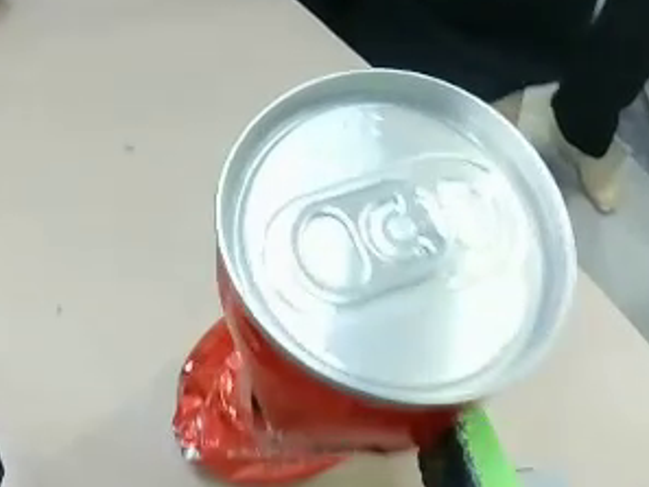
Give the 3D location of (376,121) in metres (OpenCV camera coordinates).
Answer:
(0.008, -0.018, 0.117)

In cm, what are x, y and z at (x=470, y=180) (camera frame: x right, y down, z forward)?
(2.2, -0.9, 11.6)

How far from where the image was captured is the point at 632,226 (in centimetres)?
152.4

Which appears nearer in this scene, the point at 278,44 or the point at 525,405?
the point at 525,405

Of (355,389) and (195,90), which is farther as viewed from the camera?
(195,90)

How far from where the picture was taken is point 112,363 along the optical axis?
0.705 ft

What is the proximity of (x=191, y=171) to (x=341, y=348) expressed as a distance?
163 millimetres

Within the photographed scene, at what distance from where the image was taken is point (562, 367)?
0.786 ft

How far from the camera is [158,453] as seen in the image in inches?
8.03

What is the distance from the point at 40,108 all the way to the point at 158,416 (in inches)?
4.64

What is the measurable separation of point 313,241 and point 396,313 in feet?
0.048

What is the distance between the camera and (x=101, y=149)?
0.826 feet

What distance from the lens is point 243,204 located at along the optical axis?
0.353 ft

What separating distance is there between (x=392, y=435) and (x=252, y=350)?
2.6 cm

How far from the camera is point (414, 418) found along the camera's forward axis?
107 mm

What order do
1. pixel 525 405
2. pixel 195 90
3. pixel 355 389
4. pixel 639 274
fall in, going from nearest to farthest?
pixel 355 389 → pixel 525 405 → pixel 195 90 → pixel 639 274

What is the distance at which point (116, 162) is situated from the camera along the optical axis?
0.250 m

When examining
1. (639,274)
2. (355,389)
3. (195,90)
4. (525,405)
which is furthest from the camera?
(639,274)

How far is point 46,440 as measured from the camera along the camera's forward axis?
200 millimetres

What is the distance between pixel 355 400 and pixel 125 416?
12.3 centimetres

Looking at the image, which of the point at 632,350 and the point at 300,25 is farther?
the point at 300,25

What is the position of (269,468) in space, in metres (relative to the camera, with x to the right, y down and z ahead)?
(-0.012, 0.056, 0.193)

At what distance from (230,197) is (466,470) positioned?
5.8 centimetres
